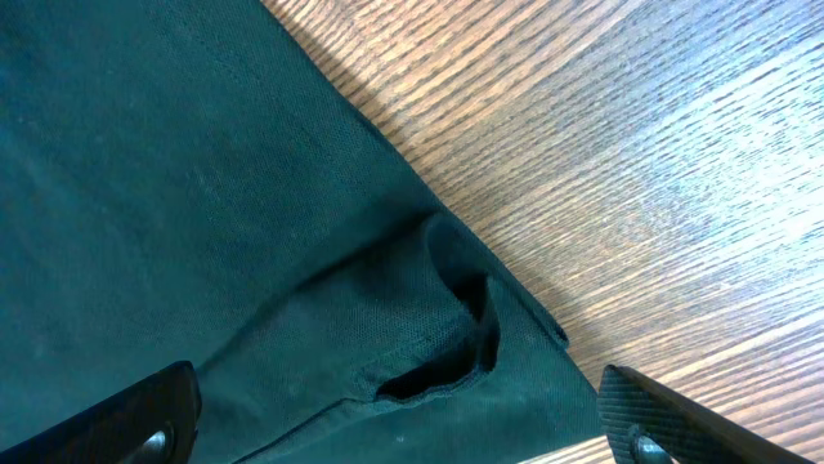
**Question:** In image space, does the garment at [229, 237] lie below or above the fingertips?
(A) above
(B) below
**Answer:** (A) above

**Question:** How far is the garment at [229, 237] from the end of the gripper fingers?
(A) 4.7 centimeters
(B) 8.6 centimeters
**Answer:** (B) 8.6 centimeters

